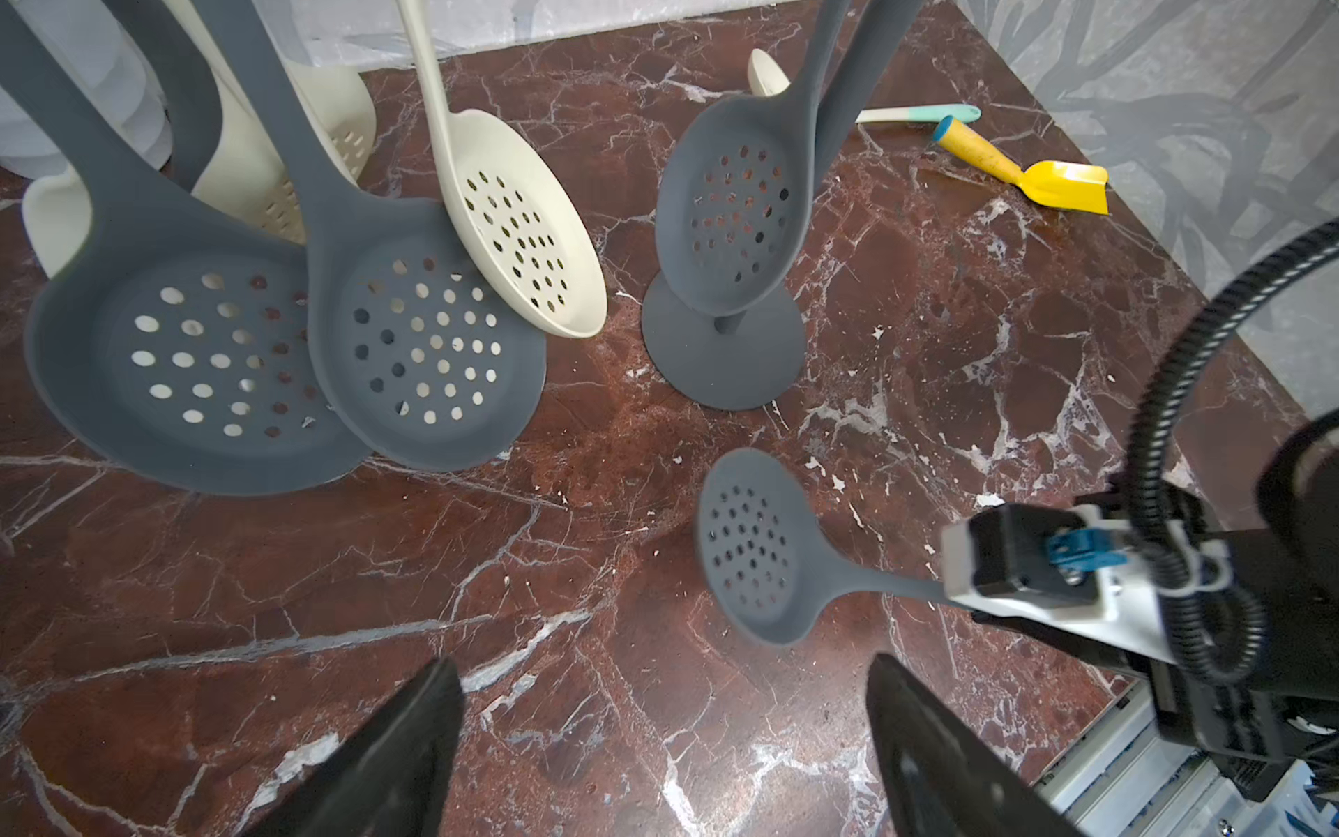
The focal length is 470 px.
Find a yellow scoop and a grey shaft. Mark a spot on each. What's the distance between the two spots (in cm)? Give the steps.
Yellow scoop: pixel (1057, 184), depth ≈ 50.4 cm
Grey shaft: pixel (881, 42), depth ≈ 19.2 cm
Difference across the image ≈ 34.4 cm
Depth difference = 50.4 - 19.2 = 31.2 cm
Straight-line distance = sqrt(difference across the image^2 + depth difference^2) = sqrt(34.4^2 + 31.2^2) = 46.4 cm
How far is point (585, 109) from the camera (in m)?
0.447
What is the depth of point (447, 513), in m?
0.308
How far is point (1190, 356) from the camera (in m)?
0.144
